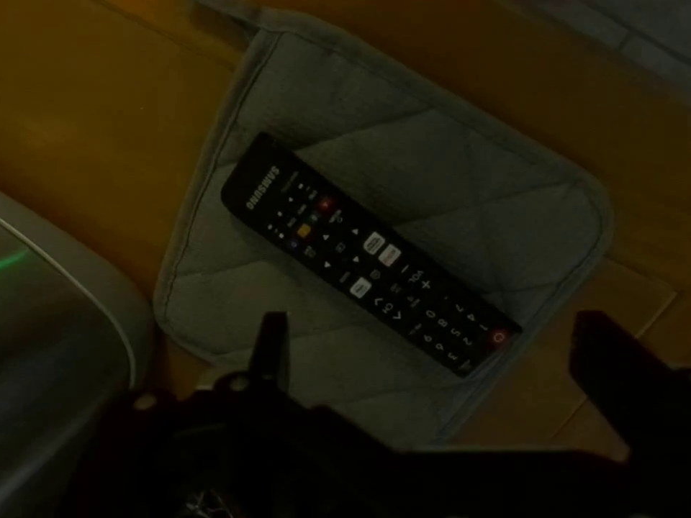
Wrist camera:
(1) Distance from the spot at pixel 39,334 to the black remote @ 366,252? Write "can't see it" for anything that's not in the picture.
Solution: ~0.163m
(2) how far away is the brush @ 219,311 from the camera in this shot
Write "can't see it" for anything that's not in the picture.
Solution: can't see it
